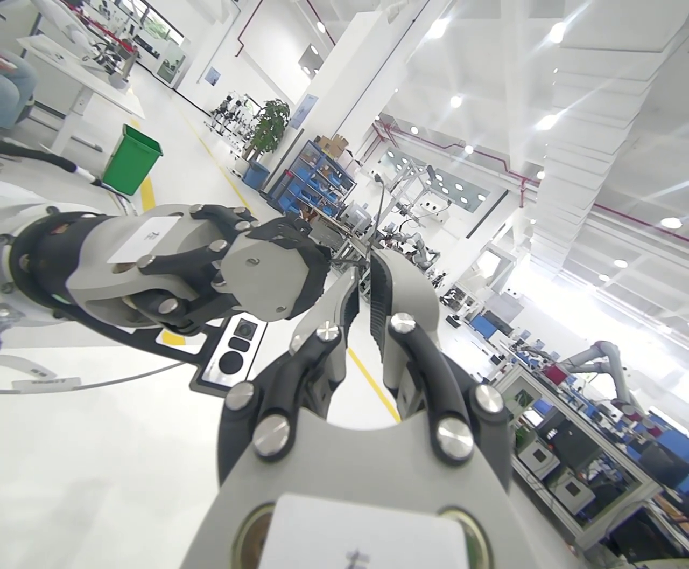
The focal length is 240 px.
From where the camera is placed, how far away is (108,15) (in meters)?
3.985

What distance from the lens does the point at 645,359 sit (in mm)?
4465

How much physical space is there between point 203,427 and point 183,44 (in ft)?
27.243

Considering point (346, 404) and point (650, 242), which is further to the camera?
point (650, 242)

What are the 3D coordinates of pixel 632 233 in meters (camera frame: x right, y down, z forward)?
(5.157, -0.628, 4.623)

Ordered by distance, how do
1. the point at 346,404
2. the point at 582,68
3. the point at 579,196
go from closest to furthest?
the point at 346,404
the point at 582,68
the point at 579,196

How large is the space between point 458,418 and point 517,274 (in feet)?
25.427

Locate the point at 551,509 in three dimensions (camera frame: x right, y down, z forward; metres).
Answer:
(1.694, 2.215, 2.171)

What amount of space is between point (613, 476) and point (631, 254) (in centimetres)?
480.3

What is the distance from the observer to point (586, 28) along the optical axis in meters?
2.873

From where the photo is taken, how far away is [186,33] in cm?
539.6

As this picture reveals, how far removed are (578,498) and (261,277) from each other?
3499 millimetres

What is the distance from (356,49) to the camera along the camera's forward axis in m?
4.407

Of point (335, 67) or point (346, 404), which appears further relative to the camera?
point (335, 67)

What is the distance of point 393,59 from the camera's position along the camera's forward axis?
15.710 ft

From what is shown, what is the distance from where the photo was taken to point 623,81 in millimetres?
2903

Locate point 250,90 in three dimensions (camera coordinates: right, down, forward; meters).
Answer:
(-3.083, -4.704, 6.415)

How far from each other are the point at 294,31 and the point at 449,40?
4.483 meters

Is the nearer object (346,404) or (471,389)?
(471,389)

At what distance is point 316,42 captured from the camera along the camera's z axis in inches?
261.55

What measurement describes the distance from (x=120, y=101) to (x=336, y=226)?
282.0cm

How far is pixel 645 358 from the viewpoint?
4484 millimetres

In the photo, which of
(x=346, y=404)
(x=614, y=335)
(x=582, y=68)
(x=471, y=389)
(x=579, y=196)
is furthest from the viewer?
(x=614, y=335)
